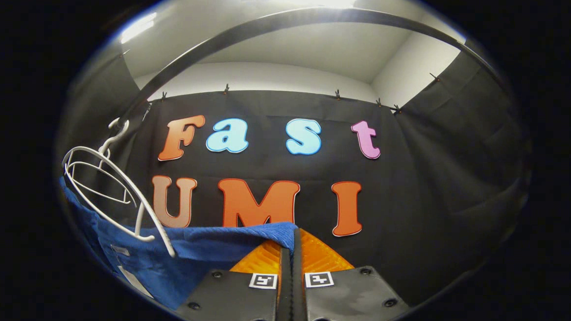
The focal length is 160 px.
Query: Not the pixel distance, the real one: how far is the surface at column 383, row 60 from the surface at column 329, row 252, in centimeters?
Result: About 247.6 cm
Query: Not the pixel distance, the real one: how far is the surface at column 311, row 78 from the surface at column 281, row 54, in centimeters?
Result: About 54.8 cm
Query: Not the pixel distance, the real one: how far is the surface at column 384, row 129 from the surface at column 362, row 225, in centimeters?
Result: About 75.2 cm
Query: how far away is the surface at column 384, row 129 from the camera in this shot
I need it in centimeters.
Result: About 94.2 cm
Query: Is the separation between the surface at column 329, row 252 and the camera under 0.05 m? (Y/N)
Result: N
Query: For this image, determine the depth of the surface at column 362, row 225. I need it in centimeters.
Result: About 66.2 cm
